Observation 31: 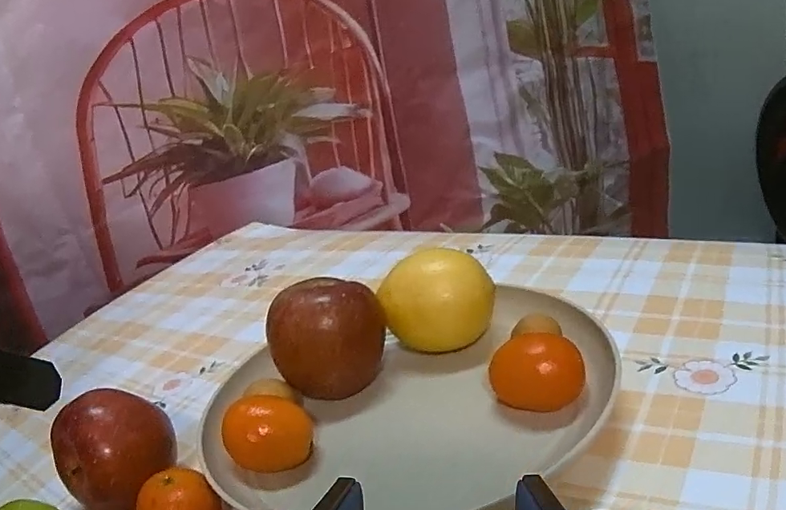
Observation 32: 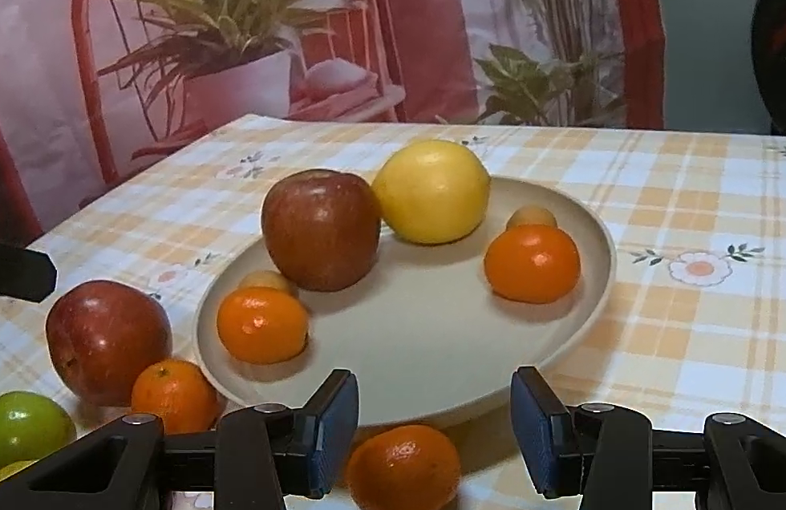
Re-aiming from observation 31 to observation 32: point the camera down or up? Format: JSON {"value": "down"}
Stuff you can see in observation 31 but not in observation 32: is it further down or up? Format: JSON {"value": "up"}
